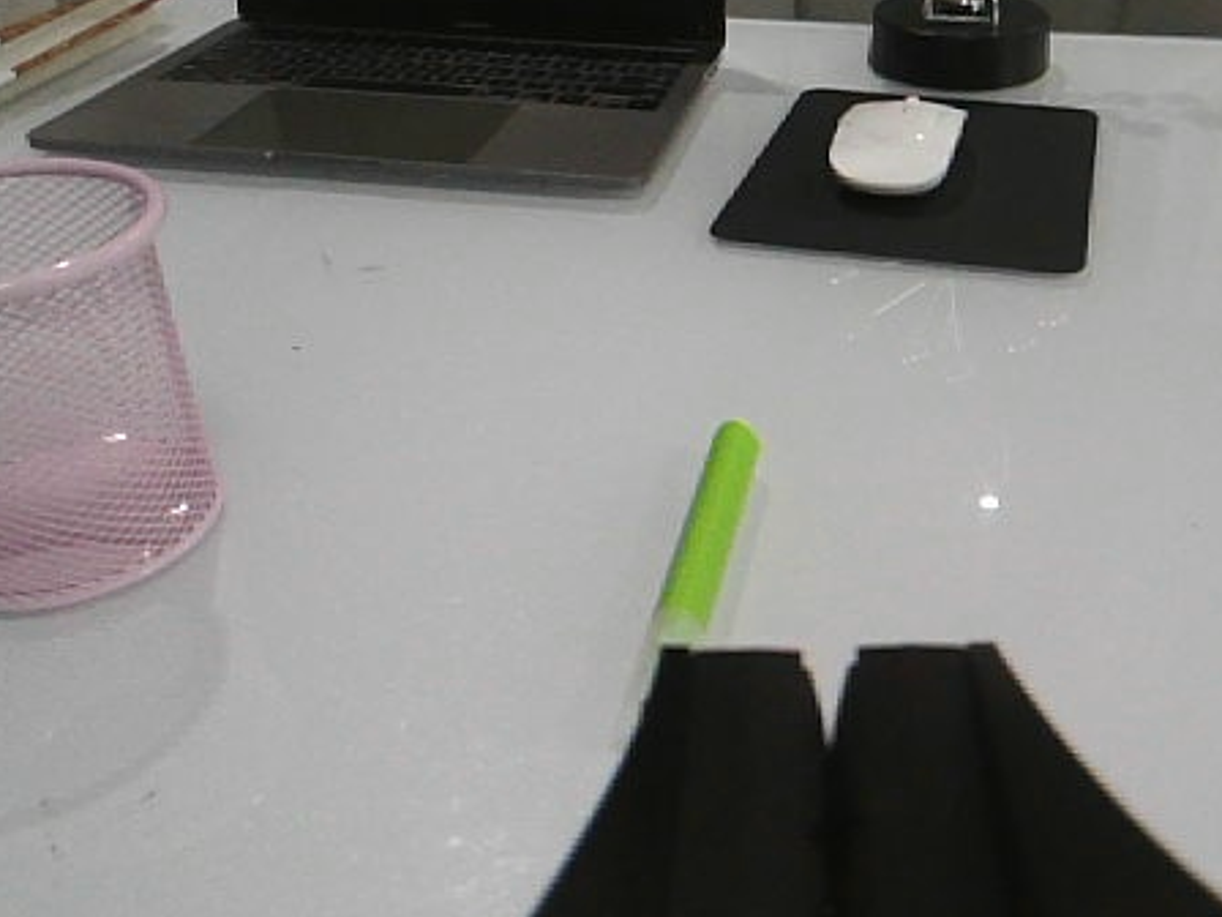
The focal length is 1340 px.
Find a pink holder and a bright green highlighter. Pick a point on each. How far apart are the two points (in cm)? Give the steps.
Pink holder: pixel (58, 386), depth ~ 34.7 cm
Bright green highlighter: pixel (707, 522), depth ~ 38.6 cm
Difference in the image plane ~ 16.8 cm
Depth difference = 38.6 - 34.7 = 3.9 cm
Total distance = sqrt(difference in the image plane**2 + depth difference**2) = sqrt(16.8**2 + 3.9**2) = 17.2 cm
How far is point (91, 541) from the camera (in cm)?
37.0
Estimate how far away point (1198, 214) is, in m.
0.616
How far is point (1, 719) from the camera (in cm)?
33.8
